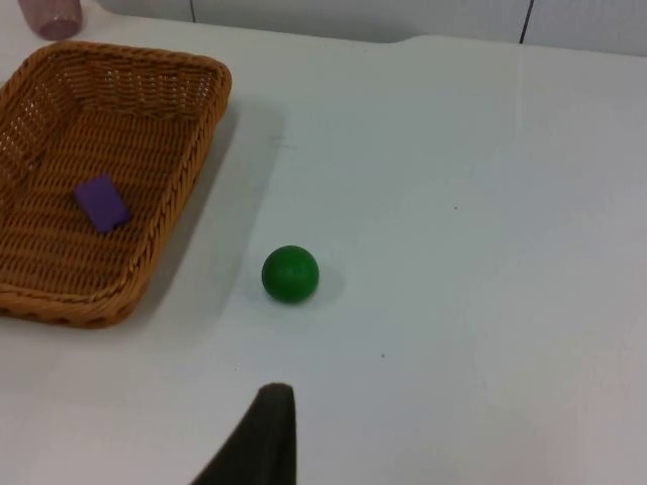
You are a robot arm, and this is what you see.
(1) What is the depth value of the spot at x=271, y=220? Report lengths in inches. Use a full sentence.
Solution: Measured from the camera, the spot at x=271, y=220 is 21.2 inches away.
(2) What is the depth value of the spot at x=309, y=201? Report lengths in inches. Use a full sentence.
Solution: Measured from the camera, the spot at x=309, y=201 is 21.8 inches away.
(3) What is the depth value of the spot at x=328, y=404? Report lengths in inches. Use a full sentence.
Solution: Measured from the camera, the spot at x=328, y=404 is 16.6 inches away.
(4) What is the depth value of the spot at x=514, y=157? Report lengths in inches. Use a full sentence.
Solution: Measured from the camera, the spot at x=514, y=157 is 23.6 inches away.
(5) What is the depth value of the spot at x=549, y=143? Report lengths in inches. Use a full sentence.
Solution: Measured from the camera, the spot at x=549, y=143 is 24.1 inches away.
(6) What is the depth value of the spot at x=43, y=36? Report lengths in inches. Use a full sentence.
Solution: Measured from the camera, the spot at x=43, y=36 is 28.6 inches away.
